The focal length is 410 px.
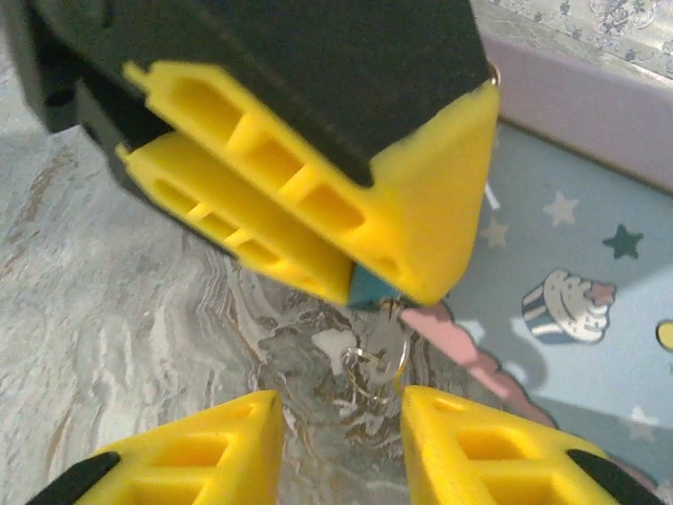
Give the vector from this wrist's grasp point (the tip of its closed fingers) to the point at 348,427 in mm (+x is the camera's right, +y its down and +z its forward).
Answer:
(3, 33, 66)

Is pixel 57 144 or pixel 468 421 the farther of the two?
pixel 57 144

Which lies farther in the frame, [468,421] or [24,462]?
[24,462]

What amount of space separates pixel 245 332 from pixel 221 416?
110 mm

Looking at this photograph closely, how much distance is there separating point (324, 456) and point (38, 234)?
190 millimetres

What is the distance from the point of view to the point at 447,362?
0.592 ft

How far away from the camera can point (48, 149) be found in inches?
10.51

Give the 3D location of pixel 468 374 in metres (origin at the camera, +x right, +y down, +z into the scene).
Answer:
(0.056, 0.053, 0.177)

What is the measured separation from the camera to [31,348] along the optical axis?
175 mm

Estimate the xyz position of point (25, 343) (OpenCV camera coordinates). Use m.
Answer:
(-0.136, 0.040, 0.177)

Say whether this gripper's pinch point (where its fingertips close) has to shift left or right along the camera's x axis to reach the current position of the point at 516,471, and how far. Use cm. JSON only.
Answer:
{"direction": "right", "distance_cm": 2.5}

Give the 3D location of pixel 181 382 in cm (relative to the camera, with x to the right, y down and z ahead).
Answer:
(-6.5, 5.4, 16.9)

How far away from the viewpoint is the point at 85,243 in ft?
0.707

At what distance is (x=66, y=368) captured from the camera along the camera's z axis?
0.170m

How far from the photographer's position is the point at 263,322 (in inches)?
7.46

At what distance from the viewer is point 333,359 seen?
0.179 m

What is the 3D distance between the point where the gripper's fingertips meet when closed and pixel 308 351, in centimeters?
8.9

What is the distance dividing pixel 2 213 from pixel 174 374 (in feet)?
0.496

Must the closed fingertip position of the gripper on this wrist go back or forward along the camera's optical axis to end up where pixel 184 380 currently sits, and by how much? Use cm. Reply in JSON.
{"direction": "forward", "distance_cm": 7.6}

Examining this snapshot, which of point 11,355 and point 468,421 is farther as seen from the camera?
point 11,355

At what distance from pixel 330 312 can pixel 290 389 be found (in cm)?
4.1

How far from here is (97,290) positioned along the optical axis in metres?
0.196

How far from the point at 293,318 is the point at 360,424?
56 mm

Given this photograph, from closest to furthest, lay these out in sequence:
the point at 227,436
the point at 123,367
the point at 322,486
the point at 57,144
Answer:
the point at 227,436 → the point at 322,486 → the point at 123,367 → the point at 57,144

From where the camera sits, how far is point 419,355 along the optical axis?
18.2 cm

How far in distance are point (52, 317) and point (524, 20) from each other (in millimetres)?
515

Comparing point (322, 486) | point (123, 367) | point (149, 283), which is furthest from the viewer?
point (149, 283)
